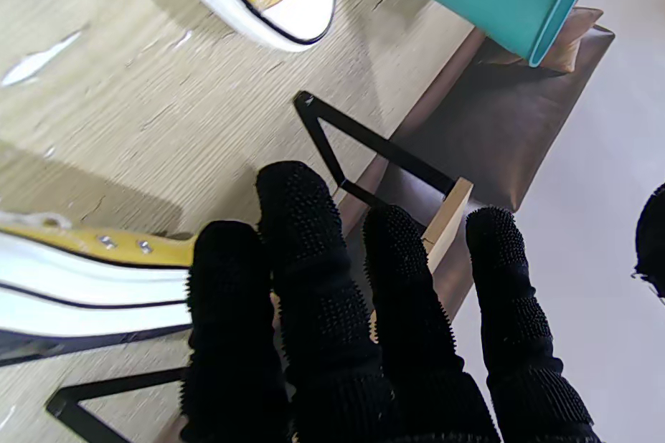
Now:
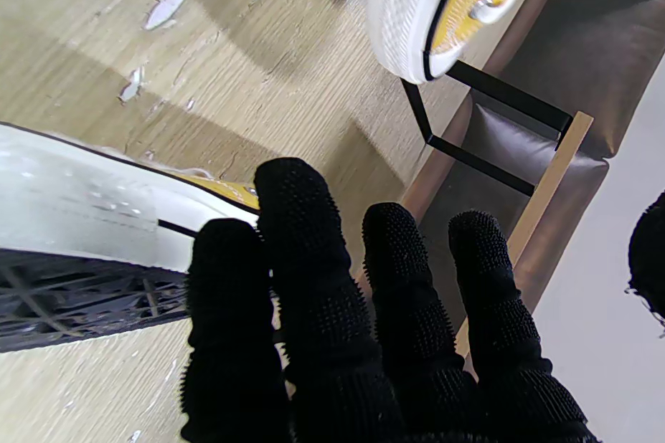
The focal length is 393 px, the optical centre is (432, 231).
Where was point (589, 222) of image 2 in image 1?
hidden
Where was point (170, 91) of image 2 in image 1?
[27, 140]
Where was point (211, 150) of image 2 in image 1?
[76, 193]
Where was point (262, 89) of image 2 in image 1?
[138, 138]
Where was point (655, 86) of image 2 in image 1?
[554, 152]
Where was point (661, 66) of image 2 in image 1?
[561, 135]
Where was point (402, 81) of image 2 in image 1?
[309, 131]
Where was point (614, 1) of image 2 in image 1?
[525, 74]
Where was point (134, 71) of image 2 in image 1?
out of view
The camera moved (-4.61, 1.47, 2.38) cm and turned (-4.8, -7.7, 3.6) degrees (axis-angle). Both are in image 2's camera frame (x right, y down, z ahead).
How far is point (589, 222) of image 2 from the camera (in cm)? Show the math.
Same point in image 1: hidden, so can't triangulate
Estimated depth ~ 48.8 cm
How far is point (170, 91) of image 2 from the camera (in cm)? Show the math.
Same point in image 1: (27, 140)
Lens distortion: too large to triangulate
Estimated depth ~ 16.5 cm
